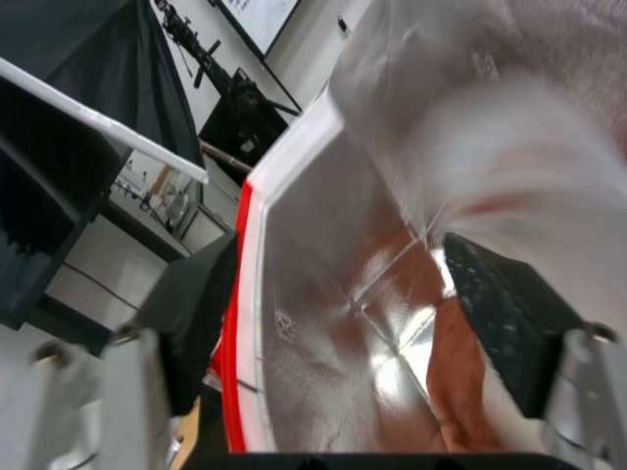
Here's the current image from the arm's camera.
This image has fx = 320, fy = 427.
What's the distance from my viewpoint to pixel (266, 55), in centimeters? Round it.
220 centimeters
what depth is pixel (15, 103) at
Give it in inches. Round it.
34 inches
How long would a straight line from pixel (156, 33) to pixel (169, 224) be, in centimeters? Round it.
83 centimeters
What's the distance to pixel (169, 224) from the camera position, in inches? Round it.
66 inches
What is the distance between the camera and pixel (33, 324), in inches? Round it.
26 inches
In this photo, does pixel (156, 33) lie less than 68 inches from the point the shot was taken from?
Yes
